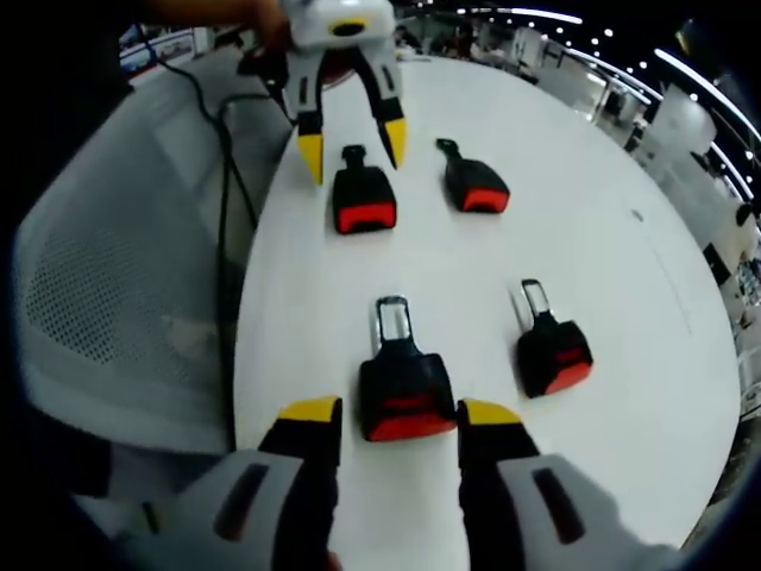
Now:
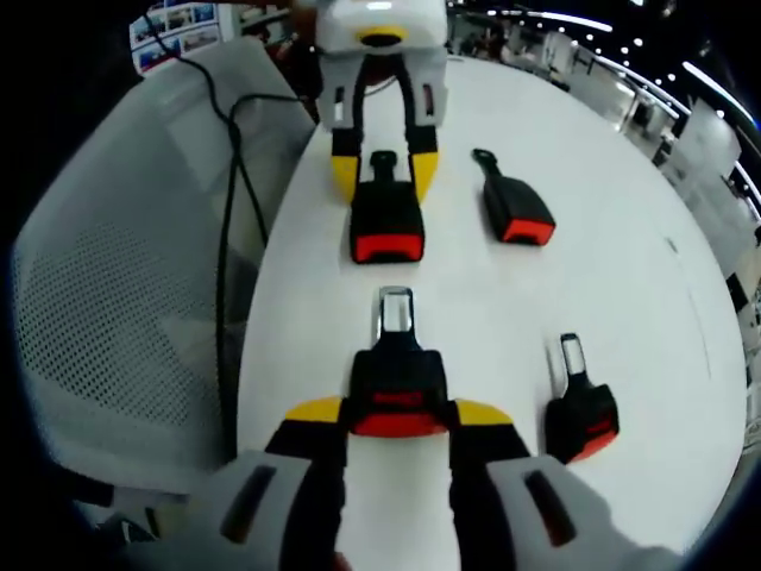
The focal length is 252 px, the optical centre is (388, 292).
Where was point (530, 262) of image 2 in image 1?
[489, 226]
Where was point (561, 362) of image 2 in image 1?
[525, 302]
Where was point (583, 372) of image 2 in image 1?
[547, 311]
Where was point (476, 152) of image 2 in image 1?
[439, 142]
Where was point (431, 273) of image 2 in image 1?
[402, 242]
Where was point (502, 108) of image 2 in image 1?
[465, 102]
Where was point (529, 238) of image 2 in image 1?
[487, 206]
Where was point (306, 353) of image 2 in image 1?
[301, 309]
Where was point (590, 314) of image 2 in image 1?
[550, 267]
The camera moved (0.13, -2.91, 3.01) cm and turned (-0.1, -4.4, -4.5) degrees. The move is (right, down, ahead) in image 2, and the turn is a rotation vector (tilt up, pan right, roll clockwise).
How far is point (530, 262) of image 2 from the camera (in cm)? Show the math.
Same point in image 1: (489, 226)
Lens distortion: too large to triangulate
Depth ≈ 18.0 cm
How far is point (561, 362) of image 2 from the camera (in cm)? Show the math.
Same point in image 1: (525, 302)
Lens distortion: too large to triangulate
Depth ≈ 13.9 cm
